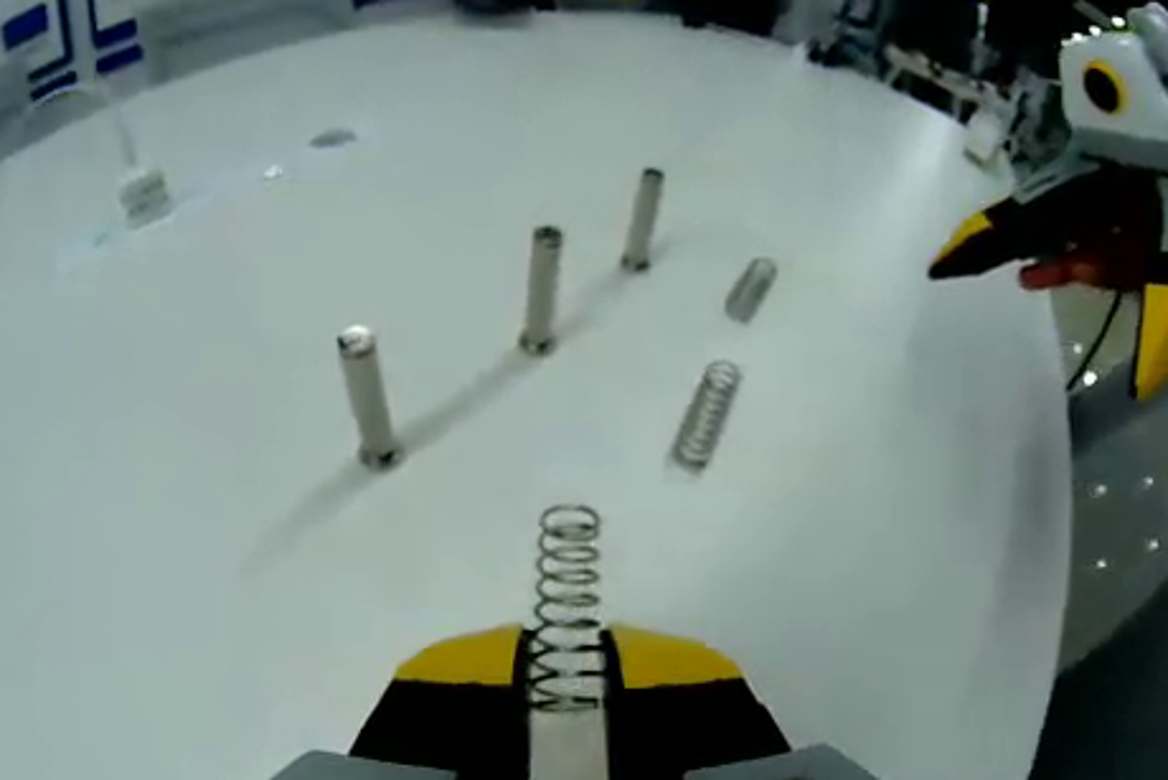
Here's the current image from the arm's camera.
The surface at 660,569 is 0 cm above the work surface.
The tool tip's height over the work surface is 4 cm.
